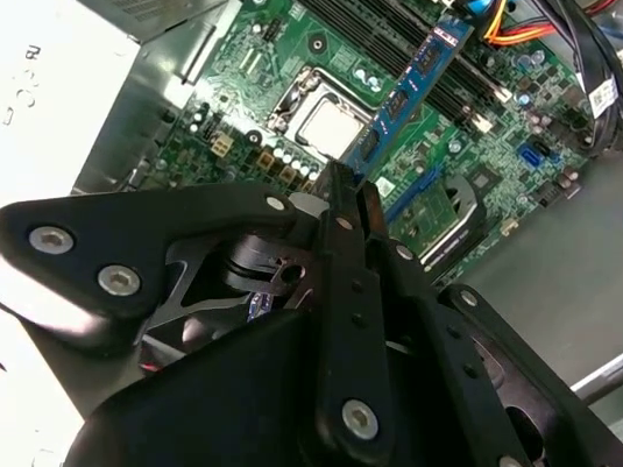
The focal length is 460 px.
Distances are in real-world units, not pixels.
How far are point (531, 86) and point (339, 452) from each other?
292mm

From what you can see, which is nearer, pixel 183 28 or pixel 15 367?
pixel 15 367

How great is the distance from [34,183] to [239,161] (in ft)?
0.524

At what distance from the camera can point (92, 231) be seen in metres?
0.079

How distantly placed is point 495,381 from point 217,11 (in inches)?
9.56

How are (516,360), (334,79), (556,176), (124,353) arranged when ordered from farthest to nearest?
(556,176), (334,79), (516,360), (124,353)

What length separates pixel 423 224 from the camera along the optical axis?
290mm

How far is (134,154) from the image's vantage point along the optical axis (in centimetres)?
29.6

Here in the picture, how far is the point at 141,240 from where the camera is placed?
0.083 meters

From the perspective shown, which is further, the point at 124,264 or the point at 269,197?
the point at 269,197

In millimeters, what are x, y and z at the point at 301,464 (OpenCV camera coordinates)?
(-1, 32, 64)

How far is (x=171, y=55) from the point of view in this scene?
0.705 feet

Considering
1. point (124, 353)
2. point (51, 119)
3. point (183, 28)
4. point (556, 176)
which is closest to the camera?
point (124, 353)

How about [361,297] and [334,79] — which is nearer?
[361,297]

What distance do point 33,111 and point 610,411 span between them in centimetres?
27.3

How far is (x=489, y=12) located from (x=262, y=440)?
0.241 meters

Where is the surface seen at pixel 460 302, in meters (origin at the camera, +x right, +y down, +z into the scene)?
(0.039, 0.018, 0.119)

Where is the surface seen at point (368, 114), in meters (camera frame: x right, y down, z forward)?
(0.037, -0.077, 0.298)

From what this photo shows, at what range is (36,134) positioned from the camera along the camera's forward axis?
0.169 metres

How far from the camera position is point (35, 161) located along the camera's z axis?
0.175 m

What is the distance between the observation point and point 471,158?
316 millimetres

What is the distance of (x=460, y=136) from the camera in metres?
0.309

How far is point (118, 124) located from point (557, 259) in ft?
0.890
